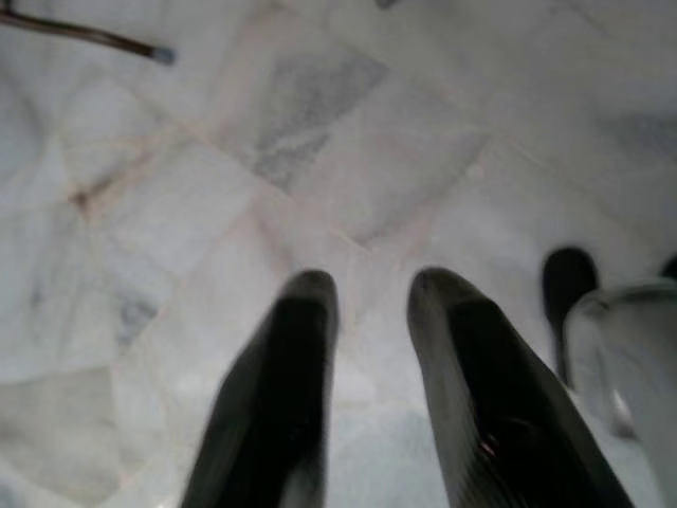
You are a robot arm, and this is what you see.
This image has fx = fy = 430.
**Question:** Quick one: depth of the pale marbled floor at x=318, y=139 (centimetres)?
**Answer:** 67.2 centimetres.

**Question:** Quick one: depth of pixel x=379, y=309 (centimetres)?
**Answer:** 65.1 centimetres.

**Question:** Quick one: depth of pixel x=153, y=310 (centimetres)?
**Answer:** 76.7 centimetres.

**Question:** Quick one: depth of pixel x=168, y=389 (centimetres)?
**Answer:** 75.8 centimetres.

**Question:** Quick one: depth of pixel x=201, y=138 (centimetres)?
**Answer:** 74.3 centimetres.

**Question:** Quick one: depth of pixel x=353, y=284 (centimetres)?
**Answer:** 66.0 centimetres.

